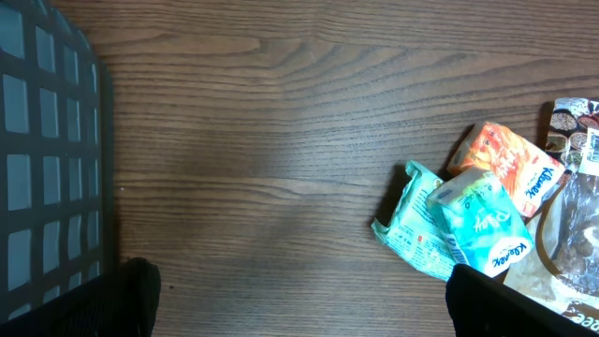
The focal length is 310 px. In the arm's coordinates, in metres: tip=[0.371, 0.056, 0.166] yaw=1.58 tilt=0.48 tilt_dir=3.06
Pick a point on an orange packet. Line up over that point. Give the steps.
Orange packet: pixel (493, 150)
Going straight down, the gripper lands at: (290, 211)
Error right in the image ≈ 0.169 m
Error up in the image ≈ 0.054 m
Image right, in the arm's axes = (cos(yaw), sin(yaw)) = (cos(1.58), sin(1.58)) = (-0.009, 1.000)
Image up, in the arm's axes = (-sin(yaw), cos(yaw)) = (-1.000, -0.009)
Move = error right * image right + error up * image up = 0.169 * (-0.009, 1.000) + 0.054 * (-1.000, -0.009) = (-0.056, 0.169) m
New position = tip + move = (0.371, 0.056) + (-0.056, 0.169) = (0.315, 0.225) m
Length of the move = sqrt((-0.056)^2 + 0.169^2) = 0.178 m
Lined up to begin with (within 0.02 m)? 0.178 >= 0.02, so no
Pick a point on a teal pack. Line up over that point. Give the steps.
Teal pack: pixel (471, 205)
Going straight down, the gripper lands at: (290, 211)
Error right in the image ≈ 0.130 m
Error up in the image ≈ 0.012 m
Image right, in the arm's axes = (cos(yaw), sin(yaw)) = (cos(1.58), sin(1.58)) = (-0.009, 1.000)
Image up, in the arm's axes = (-sin(yaw), cos(yaw)) = (-1.000, -0.009)
Move = error right * image right + error up * image up = 0.130 * (-0.009, 1.000) + 0.012 * (-1.000, -0.009) = (-0.013, 0.130) m
New position = tip + move = (0.371, 0.056) + (-0.013, 0.130) = (0.358, 0.186) m
Length of the move = sqrt((-0.013)^2 + 0.130^2) = 0.131 m
Lined up to begin with (within 0.02 m)? 0.131 >= 0.02, so no
